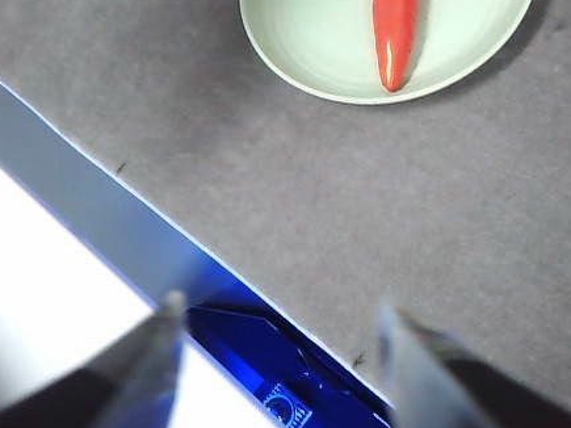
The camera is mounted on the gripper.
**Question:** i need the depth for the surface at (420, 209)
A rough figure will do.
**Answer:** Around 37 centimetres.

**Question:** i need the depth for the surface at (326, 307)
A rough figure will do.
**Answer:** Around 37 centimetres.

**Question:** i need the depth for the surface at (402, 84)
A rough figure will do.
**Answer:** Around 39 centimetres.

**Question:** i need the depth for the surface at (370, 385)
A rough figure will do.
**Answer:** Around 35 centimetres.

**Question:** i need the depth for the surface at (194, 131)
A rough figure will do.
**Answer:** Around 42 centimetres.

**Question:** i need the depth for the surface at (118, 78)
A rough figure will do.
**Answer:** Around 45 centimetres.

